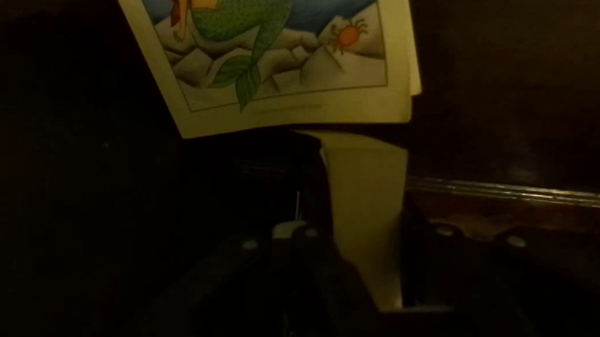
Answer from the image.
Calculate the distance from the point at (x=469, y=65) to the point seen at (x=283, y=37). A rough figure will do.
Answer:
9 cm
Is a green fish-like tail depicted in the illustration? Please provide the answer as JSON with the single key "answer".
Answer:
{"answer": "yes"}
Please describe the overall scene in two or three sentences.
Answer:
The scene is very dark, with a brightly coloured illustration on a pale sheet or cover at the top. Below it stands a pale object resembling the edge of a book, close to the dark parts of a gripper. The surrounding surfaces are dark, and a thin light line is visible on the right.
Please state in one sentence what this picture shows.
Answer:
The picture shows a dimly lit view of an illustrated page or cover above a pale, upright, book-like object, with dark gripper parts in the foreground.
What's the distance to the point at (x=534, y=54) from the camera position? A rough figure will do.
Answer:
20 cm
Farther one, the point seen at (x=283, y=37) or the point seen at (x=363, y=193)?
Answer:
The point seen at (x=283, y=37)
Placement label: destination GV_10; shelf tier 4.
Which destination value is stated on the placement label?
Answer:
The stated destination value is GV_10.
